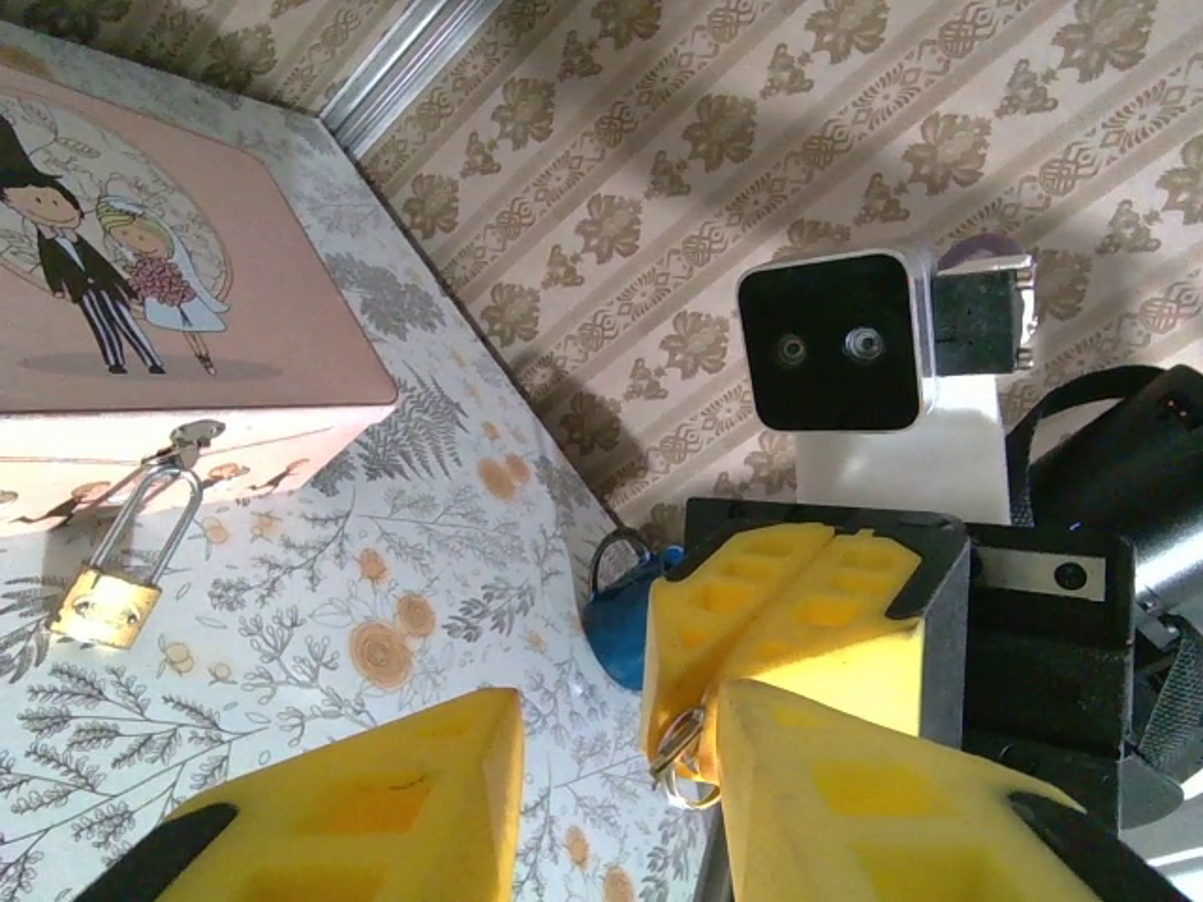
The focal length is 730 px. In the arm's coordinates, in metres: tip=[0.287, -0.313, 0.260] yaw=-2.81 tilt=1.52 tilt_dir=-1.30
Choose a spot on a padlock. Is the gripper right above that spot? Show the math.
Padlock: pixel (106, 609)
Going straight down, the gripper lands: below the image
Error right in the image: about -0.050 m
Error up in the image: about 0.145 m
Image right, in the arm's axes = (cos(yaw), sin(yaw)) = (cos(-2.81), sin(-2.81)) = (-0.946, -0.326)
Image up, in the arm's axes = (-sin(yaw), cos(yaw)) = (0.326, -0.946)
Move = error right * image right + error up * image up = -0.050 * (-0.946, -0.326) + 0.145 * (0.326, -0.946) = (0.095, -0.121) m
Target = tip + move = (0.287, -0.313) + (0.095, -0.121) = (0.382, -0.434) m
Length of the move = sqrt(0.095^2 + (-0.121)^2) = 0.154 m
Lined up (within 0.02 m)? 0.154 >= 0.02, so no
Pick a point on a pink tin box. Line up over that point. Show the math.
Pink tin box: pixel (170, 295)
Going straight down, the gripper lands: below the image
Error right in the image: about -0.113 m
Error up in the image: about 0.228 m
Image right, in the arm's axes = (cos(yaw), sin(yaw)) = (cos(-2.81), sin(-2.81)) = (-0.946, -0.326)
Image up, in the arm's axes = (-sin(yaw), cos(yaw)) = (0.326, -0.946)
Move = error right * image right + error up * image up = -0.113 * (-0.946, -0.326) + 0.228 * (0.326, -0.946) = (0.181, -0.179) m
Target = tip + move = (0.287, -0.313) + (0.181, -0.179) = (0.468, -0.492) m
Length of the move = sqrt(0.181^2 + (-0.179)^2) = 0.255 m
Lined up before the move (within 0.02 m)? 0.255 >= 0.02, so no
